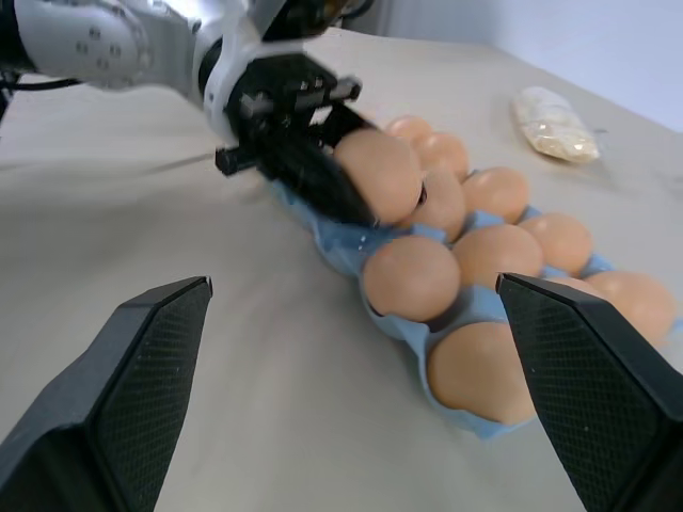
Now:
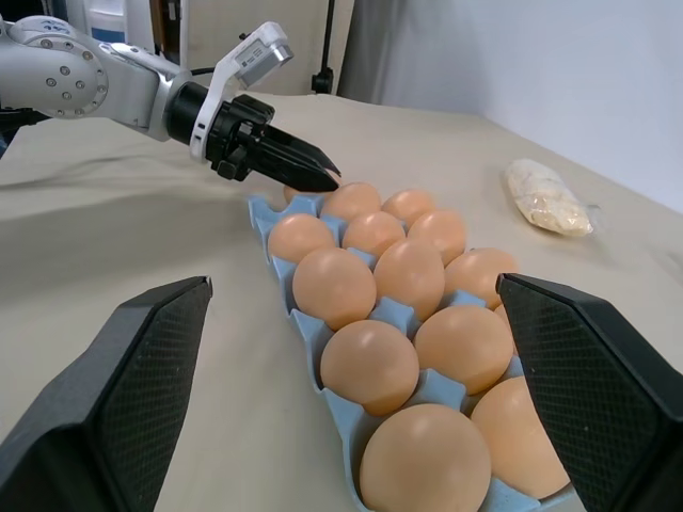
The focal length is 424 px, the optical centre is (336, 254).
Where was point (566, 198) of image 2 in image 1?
[573, 124]
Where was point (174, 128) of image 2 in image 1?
moved
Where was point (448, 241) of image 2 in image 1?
[456, 166]
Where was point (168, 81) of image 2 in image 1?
moved
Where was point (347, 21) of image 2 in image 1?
out of view
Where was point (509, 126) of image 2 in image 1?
[519, 53]
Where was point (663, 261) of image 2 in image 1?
[667, 184]
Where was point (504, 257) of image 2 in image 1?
[509, 179]
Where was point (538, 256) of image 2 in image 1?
[543, 182]
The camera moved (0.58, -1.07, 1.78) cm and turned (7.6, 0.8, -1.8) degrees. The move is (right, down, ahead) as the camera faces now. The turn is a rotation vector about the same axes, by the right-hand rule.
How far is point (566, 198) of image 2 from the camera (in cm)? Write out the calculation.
Same point in image 1: (573, 124)
Lens distortion: small
With the camera's turn undone = (573, 124) rotated by (-7.6, -0.8, 1.8) degrees = (561, 191)
Shift in y = 191 − 198 = -7 px, too small to triangulate
Estimated depth ≈ 43.2 cm
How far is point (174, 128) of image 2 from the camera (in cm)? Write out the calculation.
Same point in image 1: it moved, so can't triangulate
Estimated depth ≈ 32.3 cm
